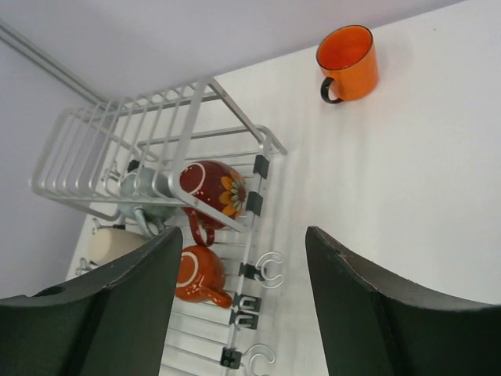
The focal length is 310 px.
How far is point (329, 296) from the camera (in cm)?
10.9
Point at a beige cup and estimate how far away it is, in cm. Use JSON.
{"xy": [112, 243], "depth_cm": 46.0}
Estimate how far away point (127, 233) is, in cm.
49.7
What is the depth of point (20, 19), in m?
0.656
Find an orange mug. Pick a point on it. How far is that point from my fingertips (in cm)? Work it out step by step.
Where the fingertips would meet: pixel (242, 232), depth ≈ 14.9 cm
Orange mug: pixel (347, 54), depth ≈ 52.6 cm
Forward = object depth − fingertip depth = 52.6 − 14.9 = 37.7 cm
Right of the fingertips ≈ 17.1 cm
Down from the fingertips ≈ -25.5 cm
Straight-line distance = √(forward² + right² + down²) = √(37.7² + 17.1² + (-25.5)²) = 48.6 cm
